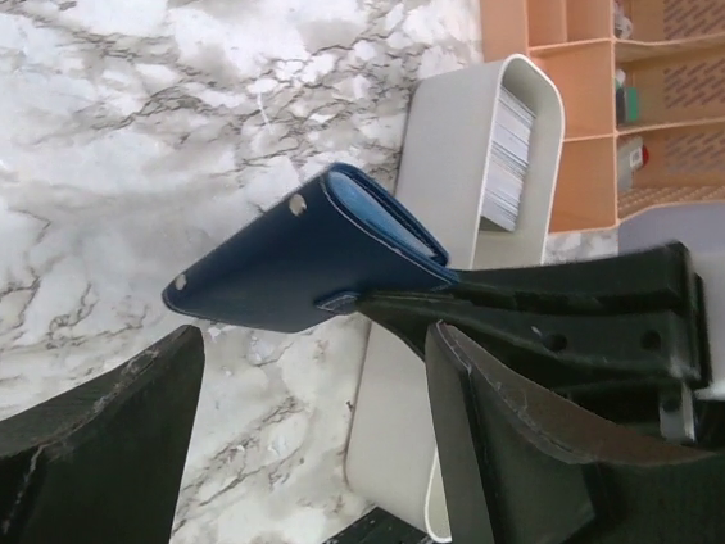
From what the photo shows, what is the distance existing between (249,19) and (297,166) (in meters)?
0.090

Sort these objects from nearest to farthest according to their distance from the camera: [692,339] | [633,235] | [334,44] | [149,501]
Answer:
[149,501], [692,339], [334,44], [633,235]

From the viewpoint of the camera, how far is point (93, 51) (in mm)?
260

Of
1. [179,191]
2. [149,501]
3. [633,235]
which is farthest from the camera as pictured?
[633,235]

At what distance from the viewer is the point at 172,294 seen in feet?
0.769

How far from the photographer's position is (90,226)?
0.873 feet

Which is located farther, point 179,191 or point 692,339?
point 179,191

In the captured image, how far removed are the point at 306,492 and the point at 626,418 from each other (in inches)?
9.23

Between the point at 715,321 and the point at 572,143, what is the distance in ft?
1.061

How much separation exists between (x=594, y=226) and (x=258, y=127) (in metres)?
0.327

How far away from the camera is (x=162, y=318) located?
298mm

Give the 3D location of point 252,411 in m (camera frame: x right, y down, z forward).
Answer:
(-0.069, 0.087, 0.345)

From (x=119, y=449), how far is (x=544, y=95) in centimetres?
42.3

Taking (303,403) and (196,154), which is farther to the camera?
(303,403)

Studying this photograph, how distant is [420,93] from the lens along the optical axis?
0.423 meters

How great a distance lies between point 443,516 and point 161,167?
11.34 inches

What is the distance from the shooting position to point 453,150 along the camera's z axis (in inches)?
15.24

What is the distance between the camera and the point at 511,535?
81 mm

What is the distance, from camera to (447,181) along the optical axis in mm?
386

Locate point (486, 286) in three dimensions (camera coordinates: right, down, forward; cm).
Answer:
(5.1, 0.6, 23.2)

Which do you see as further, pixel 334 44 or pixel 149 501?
pixel 334 44

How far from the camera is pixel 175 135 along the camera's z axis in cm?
29.4

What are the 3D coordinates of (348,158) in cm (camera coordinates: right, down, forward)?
(-1.0, -7.9, 38.7)
